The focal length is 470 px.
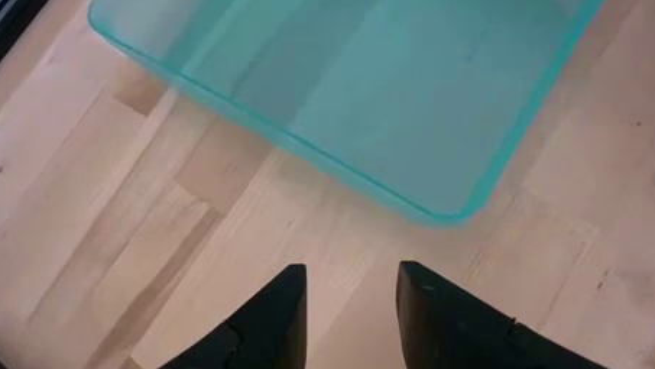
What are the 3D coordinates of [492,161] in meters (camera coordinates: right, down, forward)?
(0.097, -0.013, 0.285)

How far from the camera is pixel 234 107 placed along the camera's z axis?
319 mm

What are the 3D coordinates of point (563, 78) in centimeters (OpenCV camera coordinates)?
(14.2, -6.4, 29.4)

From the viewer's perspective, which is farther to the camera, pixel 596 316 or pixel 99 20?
pixel 99 20

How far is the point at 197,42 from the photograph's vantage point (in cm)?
33.9

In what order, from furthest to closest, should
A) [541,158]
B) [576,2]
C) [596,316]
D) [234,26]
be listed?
1. [234,26]
2. [576,2]
3. [541,158]
4. [596,316]

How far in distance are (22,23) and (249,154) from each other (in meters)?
0.233

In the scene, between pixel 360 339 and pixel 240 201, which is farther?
pixel 240 201

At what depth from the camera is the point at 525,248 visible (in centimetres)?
26.8

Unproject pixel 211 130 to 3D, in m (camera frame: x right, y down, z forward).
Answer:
(-0.080, -0.036, 0.318)

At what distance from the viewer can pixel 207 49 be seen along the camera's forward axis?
33.6 centimetres

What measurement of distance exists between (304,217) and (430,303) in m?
0.212

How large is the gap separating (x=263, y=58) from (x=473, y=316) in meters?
0.282

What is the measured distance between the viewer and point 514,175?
0.921ft

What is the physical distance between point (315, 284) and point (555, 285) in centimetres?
13.3

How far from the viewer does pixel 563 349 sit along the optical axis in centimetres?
6.6

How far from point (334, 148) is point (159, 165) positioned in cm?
12.2

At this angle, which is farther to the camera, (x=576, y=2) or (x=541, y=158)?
(x=576, y=2)

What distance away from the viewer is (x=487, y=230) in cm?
27.4

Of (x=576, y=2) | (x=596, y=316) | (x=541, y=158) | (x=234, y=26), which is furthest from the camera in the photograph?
(x=234, y=26)

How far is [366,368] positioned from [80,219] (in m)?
0.217

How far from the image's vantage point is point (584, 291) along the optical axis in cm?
25.7

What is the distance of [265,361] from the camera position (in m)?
0.061
